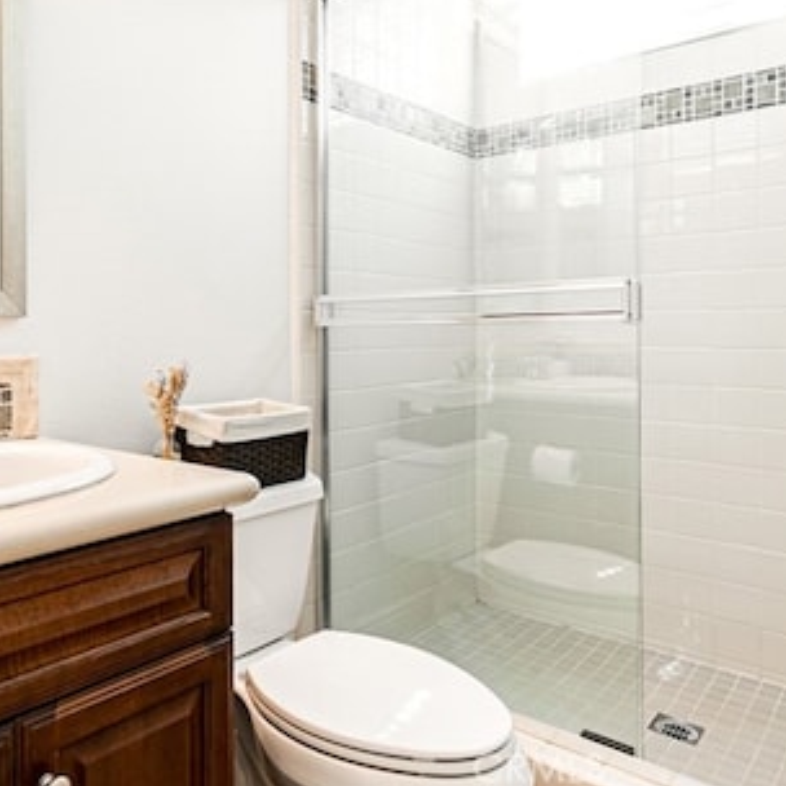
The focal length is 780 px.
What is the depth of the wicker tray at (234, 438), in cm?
151.4
